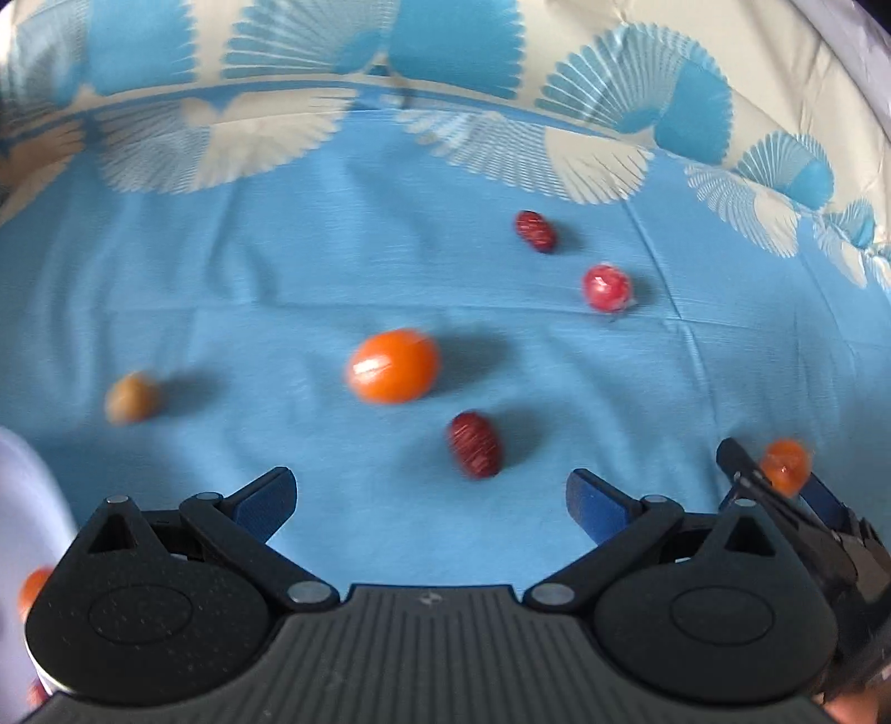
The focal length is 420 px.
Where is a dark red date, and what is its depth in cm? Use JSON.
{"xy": [474, 444], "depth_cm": 17.7}
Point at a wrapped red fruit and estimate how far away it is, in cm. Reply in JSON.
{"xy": [606, 285], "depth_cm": 22.7}
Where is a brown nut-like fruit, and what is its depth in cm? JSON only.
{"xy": [131, 397], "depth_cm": 17.1}
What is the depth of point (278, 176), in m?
0.262
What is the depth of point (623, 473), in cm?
19.5
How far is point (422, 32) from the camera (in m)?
0.270
